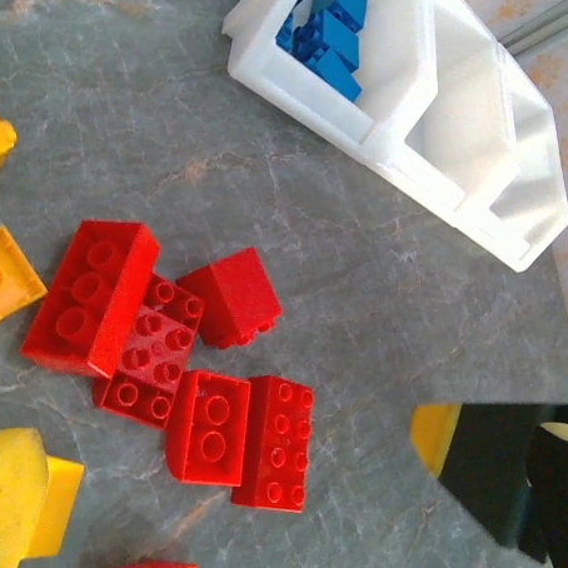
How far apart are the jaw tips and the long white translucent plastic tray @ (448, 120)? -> From the fingertips, the distance to the long white translucent plastic tray @ (448, 120) comes to 0.436 m.
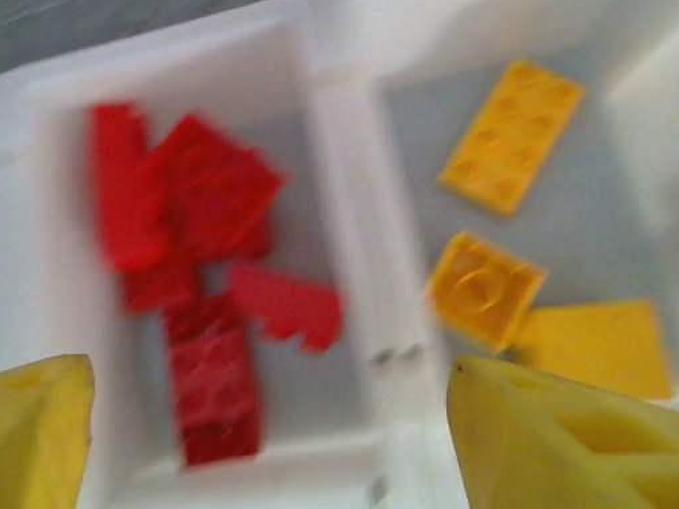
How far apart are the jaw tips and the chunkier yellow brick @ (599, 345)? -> From the fingertips, the distance to the chunkier yellow brick @ (599, 345) comes to 0.137 m.
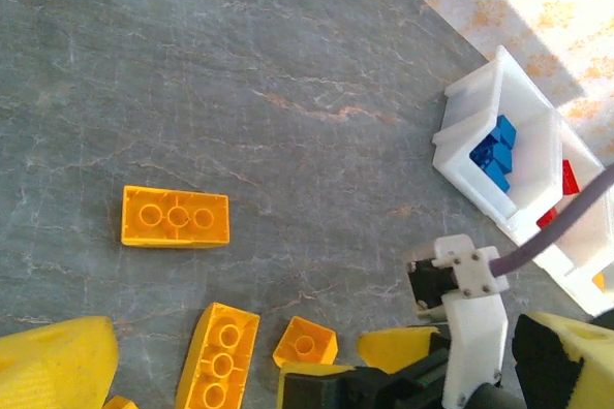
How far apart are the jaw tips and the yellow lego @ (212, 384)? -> From the fingertips, the distance to the yellow lego @ (212, 384) comes to 0.160 m.
